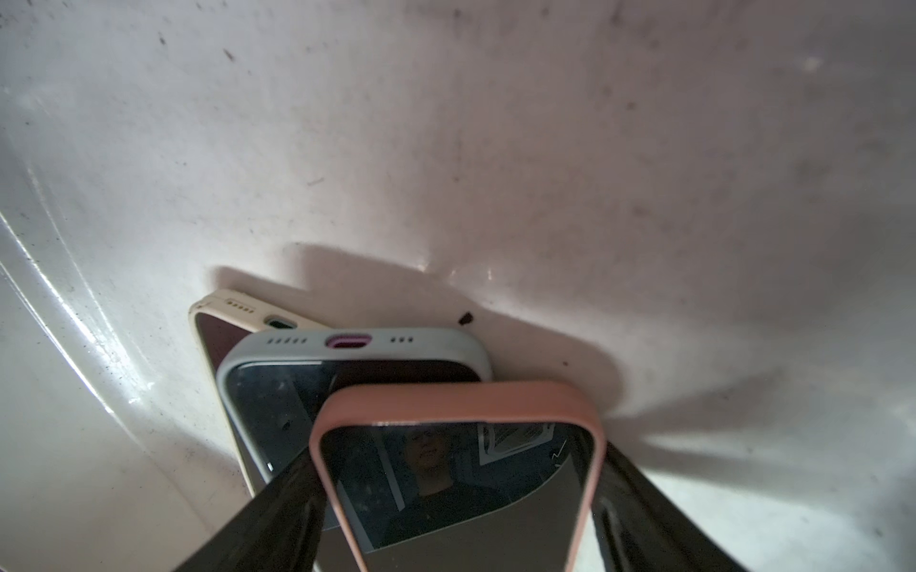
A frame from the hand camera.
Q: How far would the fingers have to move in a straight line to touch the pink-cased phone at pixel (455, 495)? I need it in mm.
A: 8 mm
